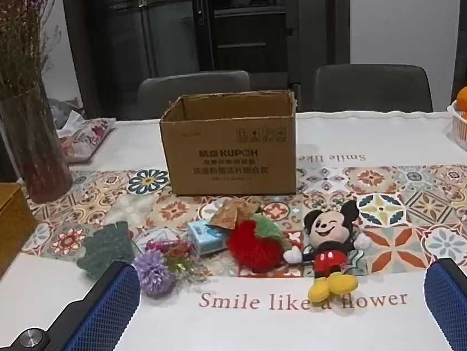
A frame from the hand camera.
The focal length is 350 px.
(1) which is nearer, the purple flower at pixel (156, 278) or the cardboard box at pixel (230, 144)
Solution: the purple flower
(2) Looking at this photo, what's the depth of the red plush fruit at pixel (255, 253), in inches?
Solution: 17.7 in
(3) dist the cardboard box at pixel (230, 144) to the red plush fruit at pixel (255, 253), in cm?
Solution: 20.1 cm
